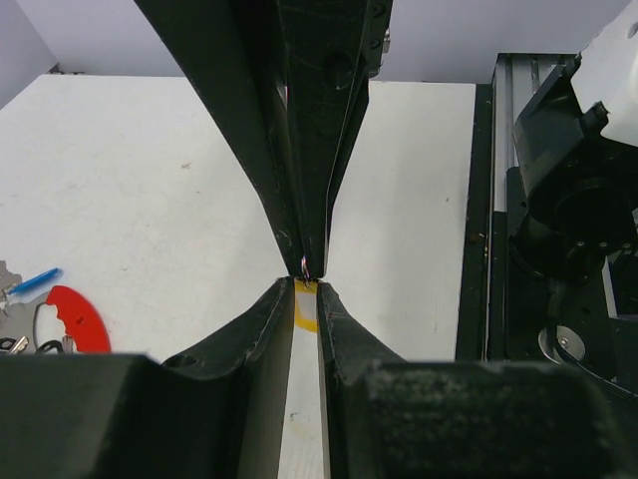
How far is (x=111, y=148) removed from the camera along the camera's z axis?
50.9 centimetres

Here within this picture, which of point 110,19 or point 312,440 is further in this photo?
point 110,19

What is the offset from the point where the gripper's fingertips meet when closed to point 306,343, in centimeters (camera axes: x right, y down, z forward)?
(-0.3, 6.2, 16.4)

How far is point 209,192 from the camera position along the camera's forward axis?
1.417ft

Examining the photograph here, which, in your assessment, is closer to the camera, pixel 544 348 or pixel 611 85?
pixel 611 85

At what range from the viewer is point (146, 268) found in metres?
0.382

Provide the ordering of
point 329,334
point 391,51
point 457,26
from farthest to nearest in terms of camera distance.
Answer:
point 391,51, point 457,26, point 329,334

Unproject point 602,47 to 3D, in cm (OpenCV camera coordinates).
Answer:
(14.6, -10.0, 19.8)

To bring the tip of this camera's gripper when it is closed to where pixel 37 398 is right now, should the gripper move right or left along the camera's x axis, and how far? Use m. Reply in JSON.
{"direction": "left", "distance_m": 0.018}

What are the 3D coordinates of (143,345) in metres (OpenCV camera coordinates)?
(-0.149, 0.087, 0.333)

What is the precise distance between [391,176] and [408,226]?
0.067 metres

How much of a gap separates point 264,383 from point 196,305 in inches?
11.18

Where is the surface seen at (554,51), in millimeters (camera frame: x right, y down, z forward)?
(292, -236, 475)

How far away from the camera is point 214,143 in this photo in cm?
48.3

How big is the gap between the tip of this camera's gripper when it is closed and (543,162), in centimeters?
16.4

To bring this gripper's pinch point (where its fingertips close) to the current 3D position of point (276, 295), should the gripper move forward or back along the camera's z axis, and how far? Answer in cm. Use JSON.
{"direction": "back", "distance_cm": 2.6}

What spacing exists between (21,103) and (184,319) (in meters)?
0.533

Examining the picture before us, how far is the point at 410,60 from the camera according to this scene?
531mm

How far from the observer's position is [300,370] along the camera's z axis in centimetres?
30.1

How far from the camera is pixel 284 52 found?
95 millimetres

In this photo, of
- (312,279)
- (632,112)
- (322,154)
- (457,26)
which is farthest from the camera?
(457,26)

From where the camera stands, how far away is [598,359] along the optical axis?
10.45 inches

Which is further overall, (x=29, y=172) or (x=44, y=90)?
(x=44, y=90)

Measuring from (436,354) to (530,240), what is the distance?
112 mm

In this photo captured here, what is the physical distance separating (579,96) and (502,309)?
161 mm

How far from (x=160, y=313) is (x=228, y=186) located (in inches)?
6.19

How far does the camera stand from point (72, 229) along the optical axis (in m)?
0.431
